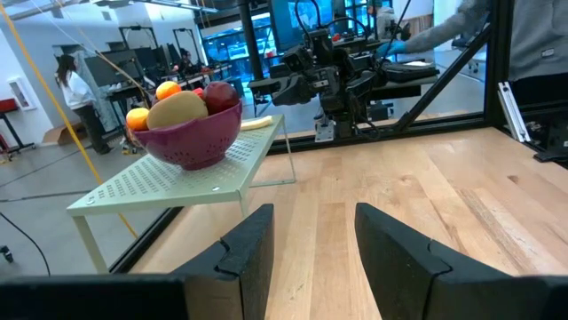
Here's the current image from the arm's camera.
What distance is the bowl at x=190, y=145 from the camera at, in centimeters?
33.7 cm
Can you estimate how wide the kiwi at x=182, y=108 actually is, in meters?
0.034 m
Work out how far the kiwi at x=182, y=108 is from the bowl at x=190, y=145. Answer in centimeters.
4.3 cm
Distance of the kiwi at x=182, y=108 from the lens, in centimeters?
32.6 cm
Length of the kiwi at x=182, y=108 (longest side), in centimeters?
6.4 cm
